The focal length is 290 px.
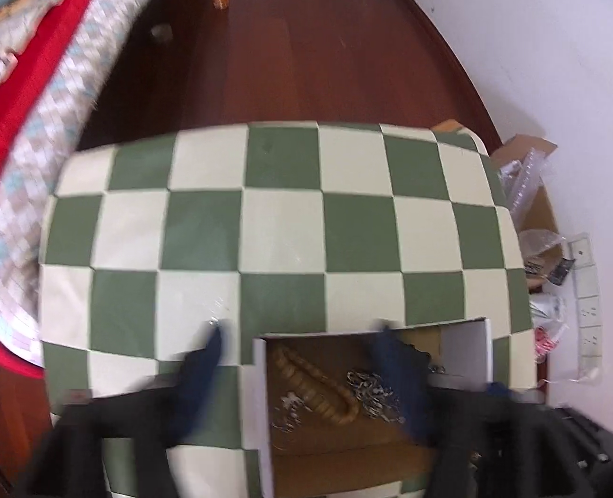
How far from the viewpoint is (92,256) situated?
0.224 metres

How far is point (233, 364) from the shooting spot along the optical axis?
0.223 metres

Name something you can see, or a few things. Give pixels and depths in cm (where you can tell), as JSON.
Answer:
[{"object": "wooden bead bracelet", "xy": [321, 384]}, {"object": "green-and-cream checkered table", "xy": [278, 211], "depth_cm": 26.3}, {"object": "shallow cardboard box", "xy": [262, 419], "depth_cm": 15.4}]

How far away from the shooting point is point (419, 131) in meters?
0.317

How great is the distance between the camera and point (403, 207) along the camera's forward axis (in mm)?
284

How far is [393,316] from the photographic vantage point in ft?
0.833

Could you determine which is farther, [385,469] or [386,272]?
[386,272]

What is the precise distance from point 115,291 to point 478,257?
1.227 ft

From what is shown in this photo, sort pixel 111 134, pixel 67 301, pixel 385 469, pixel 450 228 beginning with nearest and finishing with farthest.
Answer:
pixel 385 469
pixel 67 301
pixel 450 228
pixel 111 134

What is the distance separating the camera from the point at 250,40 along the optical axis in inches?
35.44

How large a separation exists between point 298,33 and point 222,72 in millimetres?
393

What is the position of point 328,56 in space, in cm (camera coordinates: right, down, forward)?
(9.0, -73.4, 92.8)

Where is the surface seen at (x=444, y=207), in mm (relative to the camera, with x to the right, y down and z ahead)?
(153, -45, 293)

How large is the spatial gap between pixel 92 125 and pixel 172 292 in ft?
2.967

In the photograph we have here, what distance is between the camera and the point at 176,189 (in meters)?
0.254

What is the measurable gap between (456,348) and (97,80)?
61.1 cm

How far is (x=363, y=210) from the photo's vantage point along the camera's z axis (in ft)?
0.905

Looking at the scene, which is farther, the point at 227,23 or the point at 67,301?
the point at 227,23
